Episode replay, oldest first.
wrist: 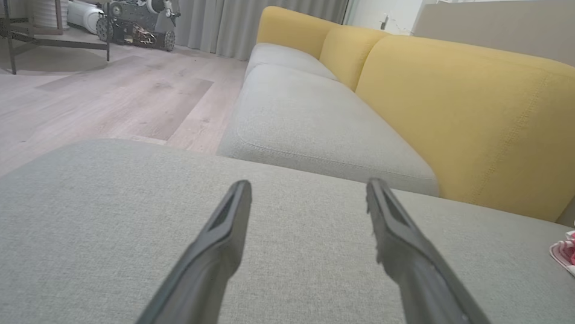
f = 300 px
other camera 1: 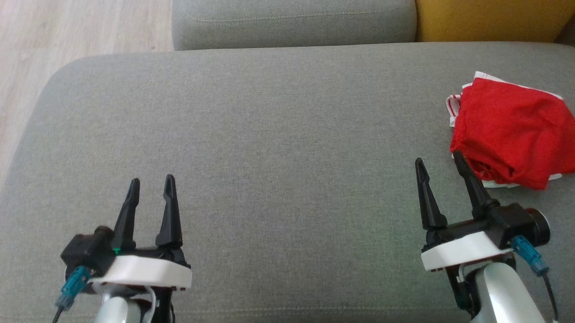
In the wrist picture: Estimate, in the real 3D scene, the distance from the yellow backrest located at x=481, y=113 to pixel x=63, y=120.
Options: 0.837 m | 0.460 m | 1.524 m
1.524 m
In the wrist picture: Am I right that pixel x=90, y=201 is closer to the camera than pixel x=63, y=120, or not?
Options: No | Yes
Yes
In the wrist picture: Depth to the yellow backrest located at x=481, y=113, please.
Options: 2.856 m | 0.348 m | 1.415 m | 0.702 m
0.702 m
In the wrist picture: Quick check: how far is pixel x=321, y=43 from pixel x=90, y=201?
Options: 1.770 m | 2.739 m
2.739 m
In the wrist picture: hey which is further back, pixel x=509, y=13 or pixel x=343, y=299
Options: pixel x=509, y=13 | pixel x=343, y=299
pixel x=509, y=13
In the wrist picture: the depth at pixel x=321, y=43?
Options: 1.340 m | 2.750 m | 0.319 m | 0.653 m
2.750 m
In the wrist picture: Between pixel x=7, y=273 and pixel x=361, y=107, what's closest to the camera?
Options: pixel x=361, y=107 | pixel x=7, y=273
pixel x=7, y=273
